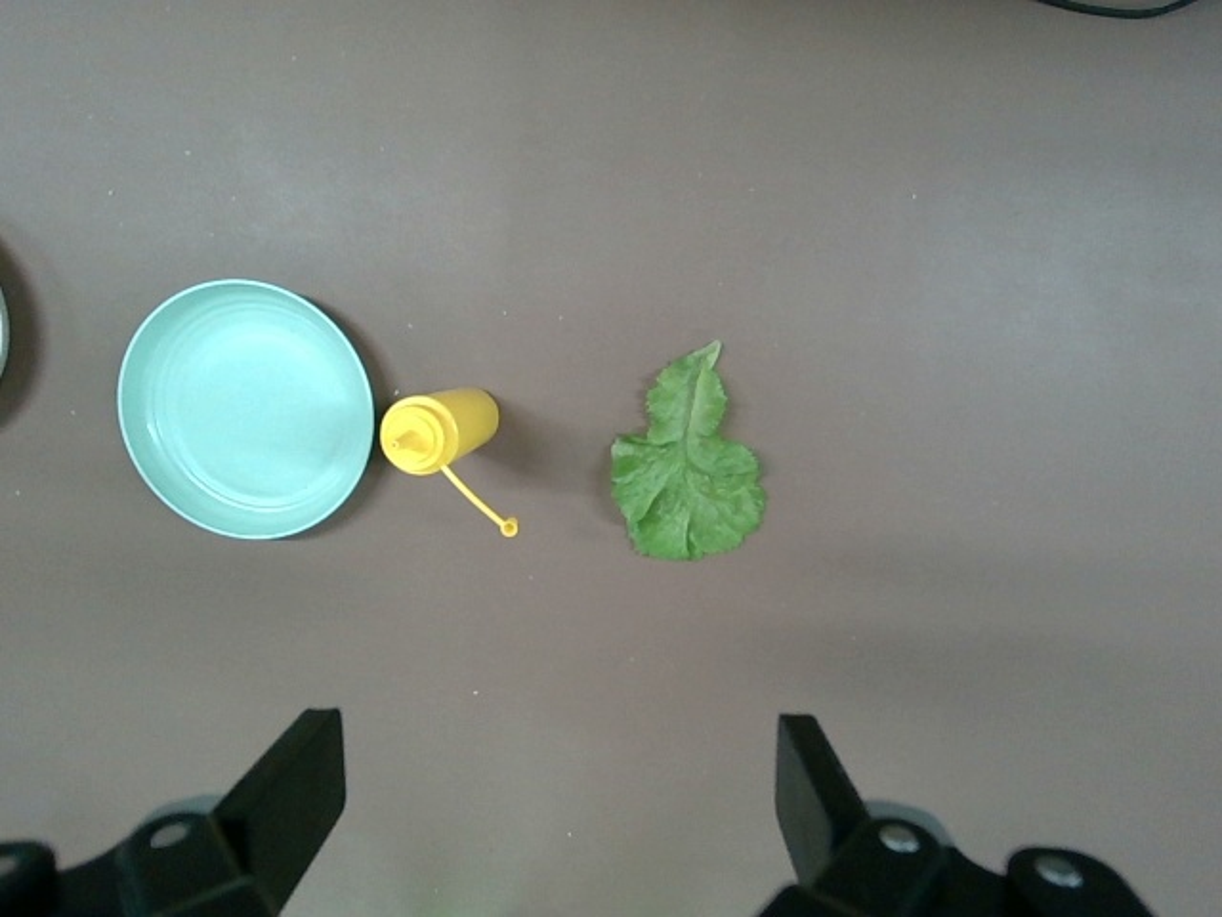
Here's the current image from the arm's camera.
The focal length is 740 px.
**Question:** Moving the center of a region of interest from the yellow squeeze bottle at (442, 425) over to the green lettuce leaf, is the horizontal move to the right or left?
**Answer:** Right.

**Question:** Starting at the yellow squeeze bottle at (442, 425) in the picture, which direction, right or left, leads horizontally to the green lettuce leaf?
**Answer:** Right.

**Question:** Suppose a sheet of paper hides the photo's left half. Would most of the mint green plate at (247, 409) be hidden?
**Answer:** Yes.

